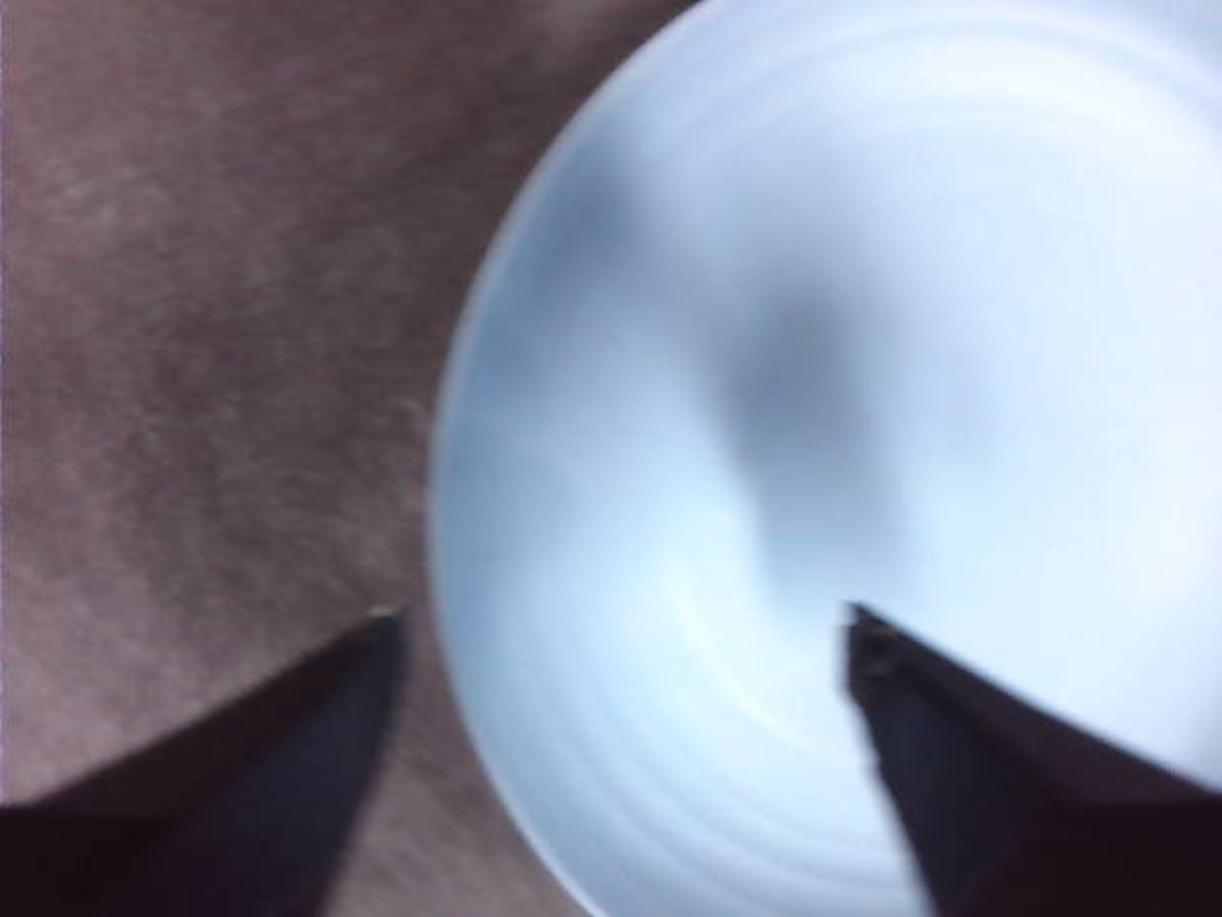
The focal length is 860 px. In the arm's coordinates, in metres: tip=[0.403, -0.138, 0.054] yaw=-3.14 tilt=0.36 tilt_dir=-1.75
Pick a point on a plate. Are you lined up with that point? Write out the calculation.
Plate: at (846, 306)
Going straight down, the gripper lands at: (611, 591)
Error right in the image ≈ 0.048 m
Error up in the image ≈ 0.057 m
Image right, in the arm's axes = (cos(yaw), sin(yaw)) = (cos(-3.14), sin(-3.14)) = (-1.000, -0.002)
Image up, in the arm's axes = (-sin(yaw), cos(yaw)) = (0.002, -1.000)
Move = error right × image right + error up × image up = 0.048 × (-1.000, -0.002) + 0.057 × (0.002, -1.000) = (-0.048, -0.057) m
New position = tip + move = (0.403, -0.138) + (-0.048, -0.057) = (0.355, -0.195) m
Length of the move = √((-0.048)² + (-0.057)²) = 0.075 m
Lined up (within 0.02 m)? 0.075 ≥ 0.02, so no
